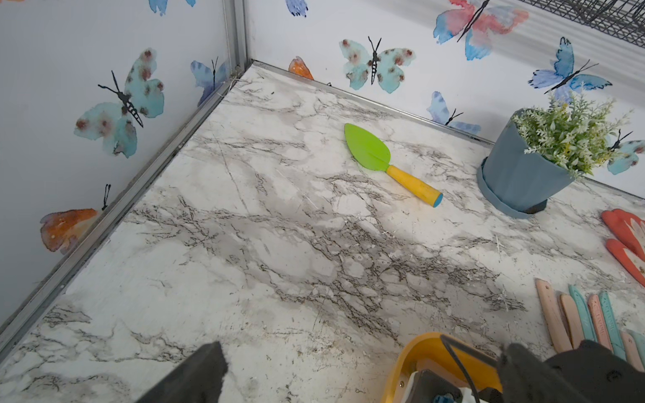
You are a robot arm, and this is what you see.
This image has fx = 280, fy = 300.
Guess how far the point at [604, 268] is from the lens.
The camera is 425 mm from the point at [604, 268].

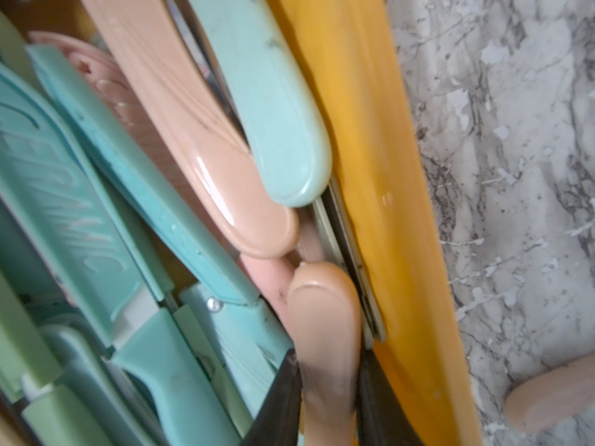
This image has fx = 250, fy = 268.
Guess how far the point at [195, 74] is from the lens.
The camera is 74 mm from the point at [195, 74].

